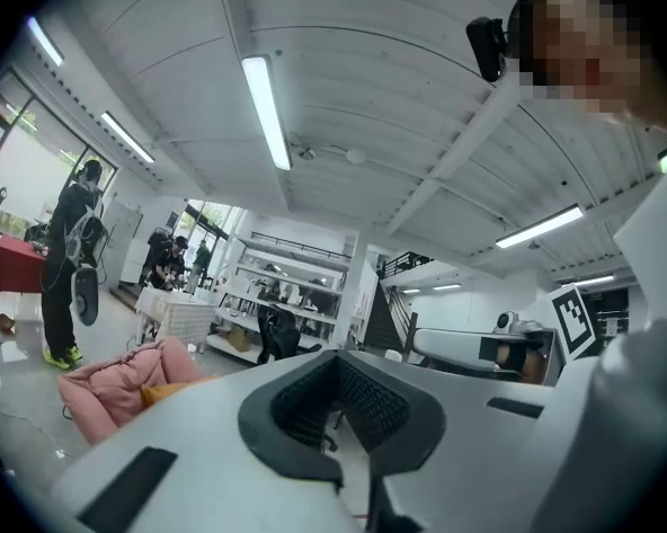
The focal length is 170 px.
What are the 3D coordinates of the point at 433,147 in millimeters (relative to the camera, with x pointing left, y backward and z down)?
(-1000, -1357, -1201)

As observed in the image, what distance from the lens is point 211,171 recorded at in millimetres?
2516

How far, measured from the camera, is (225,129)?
5.197 feet

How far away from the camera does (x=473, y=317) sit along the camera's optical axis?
3.806 m

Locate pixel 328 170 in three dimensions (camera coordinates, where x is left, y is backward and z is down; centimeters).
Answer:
(6.9, -212.5, -130.0)

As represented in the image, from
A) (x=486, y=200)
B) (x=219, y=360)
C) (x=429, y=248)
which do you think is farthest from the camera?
(x=429, y=248)

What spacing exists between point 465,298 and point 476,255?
6.248 feet

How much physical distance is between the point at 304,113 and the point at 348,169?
873 millimetres

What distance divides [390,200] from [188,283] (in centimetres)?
580.0

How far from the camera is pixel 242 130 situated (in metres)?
1.604

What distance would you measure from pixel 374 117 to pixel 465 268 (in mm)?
3544

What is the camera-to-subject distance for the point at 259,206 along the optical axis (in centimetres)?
316.9

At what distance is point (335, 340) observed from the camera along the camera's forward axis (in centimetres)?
262.9

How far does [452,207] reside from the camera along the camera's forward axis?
2.085 metres

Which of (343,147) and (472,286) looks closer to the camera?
(343,147)

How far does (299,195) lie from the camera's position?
287.9 cm

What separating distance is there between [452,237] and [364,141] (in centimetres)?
240.3

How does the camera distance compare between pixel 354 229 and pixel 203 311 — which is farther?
pixel 354 229

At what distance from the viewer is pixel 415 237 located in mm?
3197

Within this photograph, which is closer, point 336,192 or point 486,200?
point 486,200

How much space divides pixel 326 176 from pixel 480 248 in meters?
3.251

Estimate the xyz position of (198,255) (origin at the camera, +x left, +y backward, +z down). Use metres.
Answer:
(4.014, -4.305, -0.335)

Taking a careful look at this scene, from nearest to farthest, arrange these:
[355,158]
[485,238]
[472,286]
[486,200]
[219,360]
1. [355,158]
2. [486,200]
3. [219,360]
4. [485,238]
5. [472,286]
